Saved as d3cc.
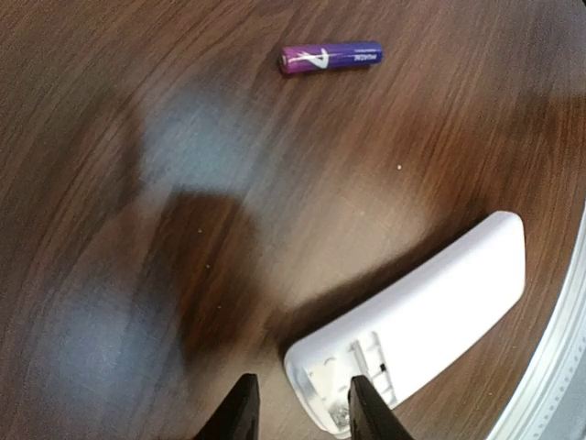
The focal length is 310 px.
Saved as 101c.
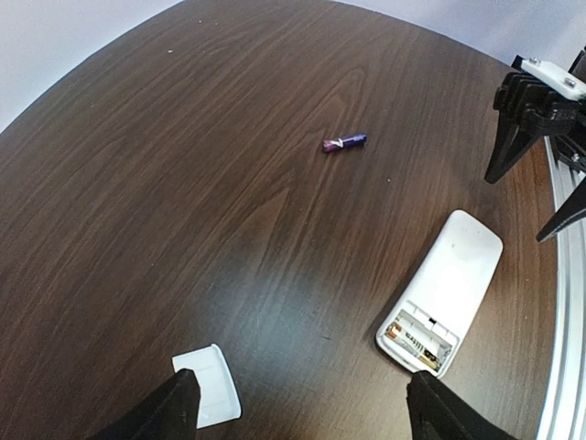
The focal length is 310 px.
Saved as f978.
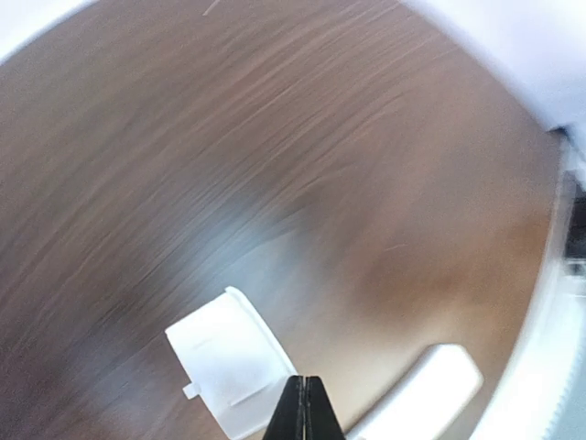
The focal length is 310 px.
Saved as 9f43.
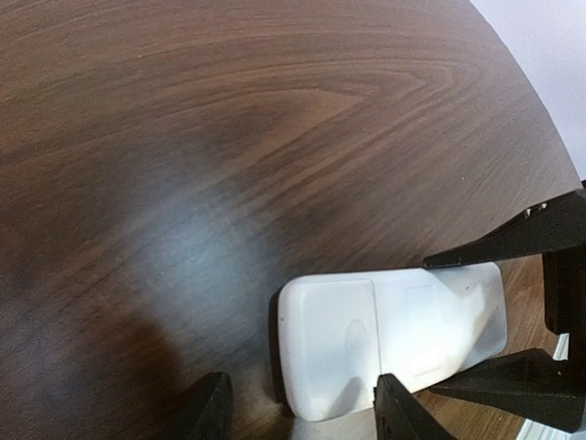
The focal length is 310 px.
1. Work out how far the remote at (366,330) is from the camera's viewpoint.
Approximately 0.108 meters
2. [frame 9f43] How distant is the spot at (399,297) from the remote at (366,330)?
Approximately 0.021 meters
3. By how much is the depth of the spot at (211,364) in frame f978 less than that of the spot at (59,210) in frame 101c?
0.133 meters
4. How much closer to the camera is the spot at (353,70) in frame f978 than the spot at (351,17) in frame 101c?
0.134 meters
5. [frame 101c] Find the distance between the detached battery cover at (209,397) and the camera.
Approximately 0.166 meters
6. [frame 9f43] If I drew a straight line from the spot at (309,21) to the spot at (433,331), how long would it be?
Approximately 0.194 meters
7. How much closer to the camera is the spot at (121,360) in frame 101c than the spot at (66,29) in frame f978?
0.085 meters
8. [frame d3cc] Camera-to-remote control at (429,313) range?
Approximately 0.115 meters
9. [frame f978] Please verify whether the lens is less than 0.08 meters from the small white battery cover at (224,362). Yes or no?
No
